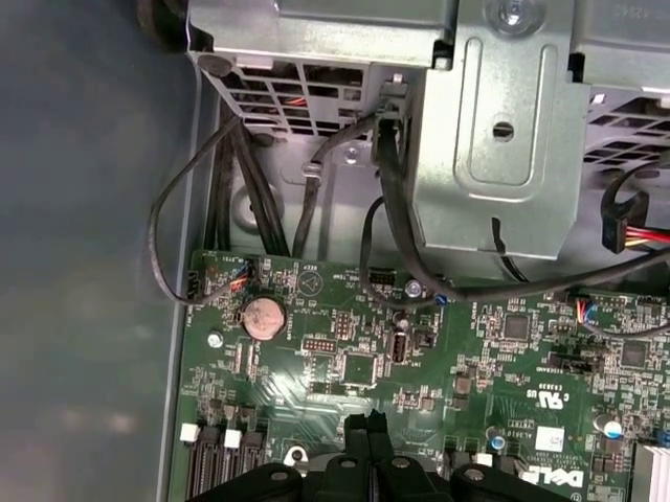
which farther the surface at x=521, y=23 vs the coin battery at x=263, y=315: the coin battery at x=263, y=315
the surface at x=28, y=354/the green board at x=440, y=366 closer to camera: the surface at x=28, y=354
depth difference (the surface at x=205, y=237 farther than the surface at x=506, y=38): 9.6cm
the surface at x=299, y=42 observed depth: 12.5cm
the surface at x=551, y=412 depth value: 20.1cm
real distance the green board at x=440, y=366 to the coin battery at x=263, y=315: 9.0cm
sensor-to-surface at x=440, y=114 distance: 12.1cm
